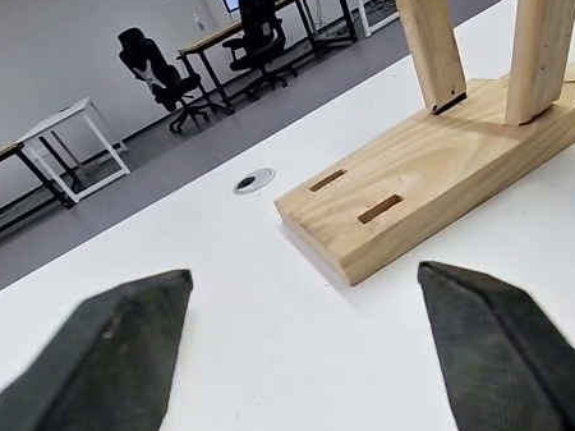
Measured from the camera, pixel (419, 398) is 7.0 inches away.
Pixel (537, 218) and pixel (334, 334) sit about 5.8 inches from each other.
Pixel (423, 70) lies at roughly 13.8 inches from the camera.
Between pixel (537, 218) and pixel (217, 298), the greater distance from the camera belongs to pixel (217, 298).
Along the camera's viewing axis, pixel (477, 174) is 10.6 inches out.
The nearer to the camera, of pixel (334, 334) and pixel (348, 122), is pixel (334, 334).
